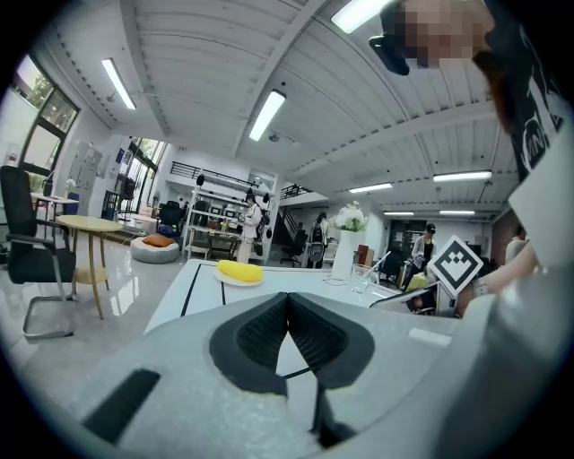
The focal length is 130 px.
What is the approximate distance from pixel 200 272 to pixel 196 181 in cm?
294.0

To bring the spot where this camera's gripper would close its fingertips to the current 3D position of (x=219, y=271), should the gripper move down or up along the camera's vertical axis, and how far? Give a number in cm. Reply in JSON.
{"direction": "down", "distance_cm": 9.4}

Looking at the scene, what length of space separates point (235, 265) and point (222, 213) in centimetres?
290.3

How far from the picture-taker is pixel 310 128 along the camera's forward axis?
2.182 meters

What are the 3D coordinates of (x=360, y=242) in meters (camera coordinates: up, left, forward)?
(-0.639, -2.877, 4.977)

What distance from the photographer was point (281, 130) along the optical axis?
236.8 cm

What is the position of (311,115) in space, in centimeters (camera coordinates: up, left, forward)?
(184.5, -39.8, 185.0)

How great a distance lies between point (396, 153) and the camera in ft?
6.897

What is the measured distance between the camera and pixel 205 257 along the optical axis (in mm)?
2193

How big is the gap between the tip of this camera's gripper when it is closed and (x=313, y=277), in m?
0.501

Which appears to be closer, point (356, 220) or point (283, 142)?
point (356, 220)

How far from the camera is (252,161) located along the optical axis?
3591mm

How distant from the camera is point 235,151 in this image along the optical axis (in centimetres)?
301.0

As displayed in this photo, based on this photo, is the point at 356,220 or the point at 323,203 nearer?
the point at 356,220

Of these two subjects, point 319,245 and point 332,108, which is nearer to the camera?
point 332,108

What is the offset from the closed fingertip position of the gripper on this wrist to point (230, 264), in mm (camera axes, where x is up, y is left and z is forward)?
(-72, 191, 301)

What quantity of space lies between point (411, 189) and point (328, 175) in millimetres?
2623

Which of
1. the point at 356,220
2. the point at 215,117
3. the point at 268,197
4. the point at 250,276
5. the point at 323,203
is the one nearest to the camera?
the point at 250,276

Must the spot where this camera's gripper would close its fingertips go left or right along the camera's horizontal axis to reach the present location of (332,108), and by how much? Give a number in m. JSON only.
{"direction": "right", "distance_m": 0.675}

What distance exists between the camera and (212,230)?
2364 millimetres

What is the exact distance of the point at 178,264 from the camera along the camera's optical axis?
2.055 metres

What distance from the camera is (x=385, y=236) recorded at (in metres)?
5.472

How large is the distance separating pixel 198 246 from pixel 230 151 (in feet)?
8.713

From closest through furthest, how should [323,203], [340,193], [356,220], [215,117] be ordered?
[356,220] → [215,117] → [340,193] → [323,203]

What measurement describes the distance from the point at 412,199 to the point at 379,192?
4.230 feet

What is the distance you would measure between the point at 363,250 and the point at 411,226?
2.533m

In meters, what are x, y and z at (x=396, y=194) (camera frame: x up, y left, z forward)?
(1.073, -3.717, 3.813)
